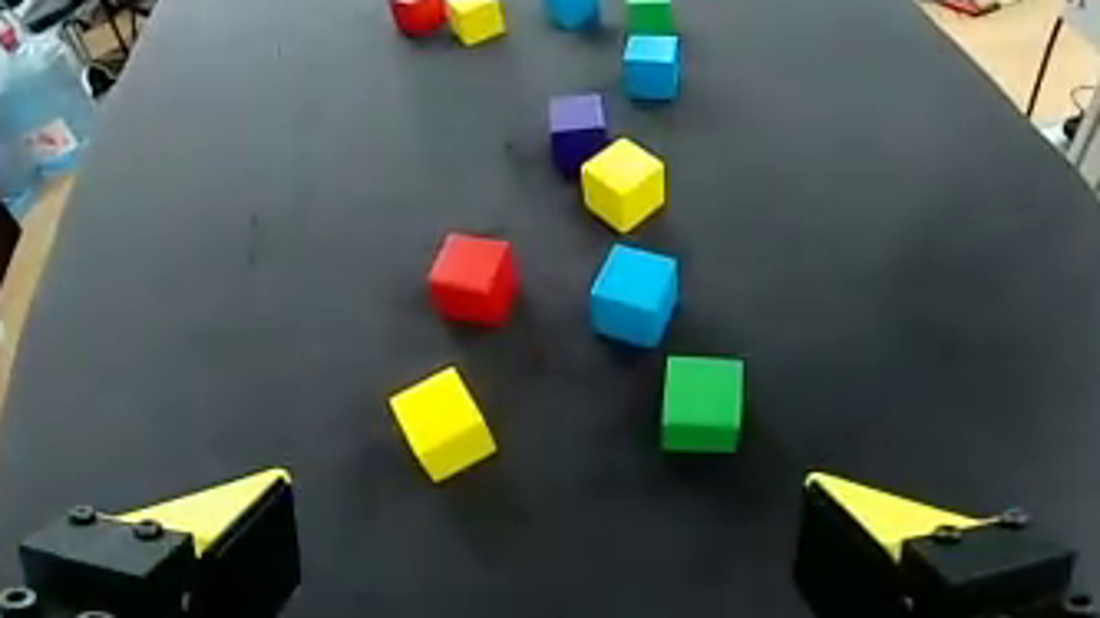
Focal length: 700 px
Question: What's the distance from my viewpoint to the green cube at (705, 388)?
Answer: Somewhere near 26 centimetres.

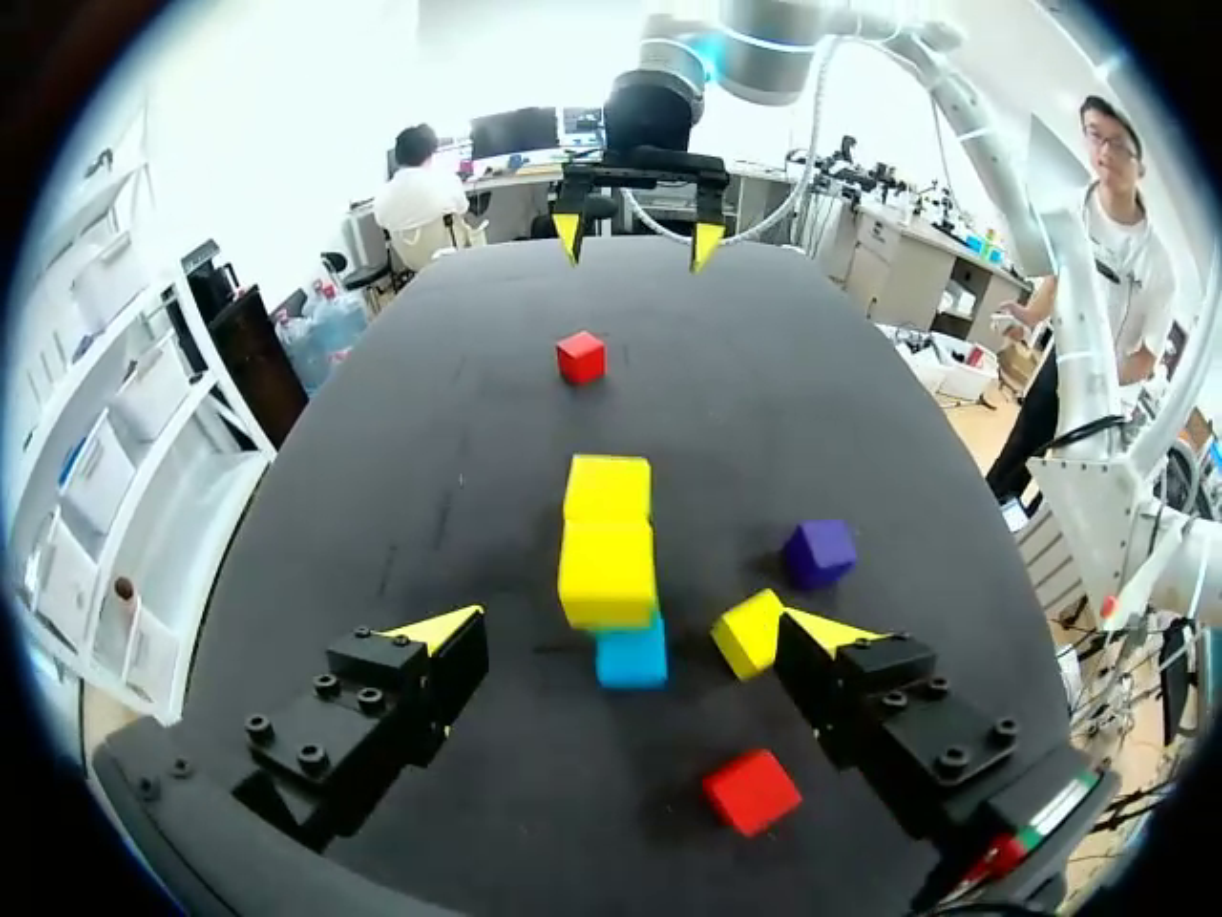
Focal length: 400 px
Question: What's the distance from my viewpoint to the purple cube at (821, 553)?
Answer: Somewhere near 20 centimetres.

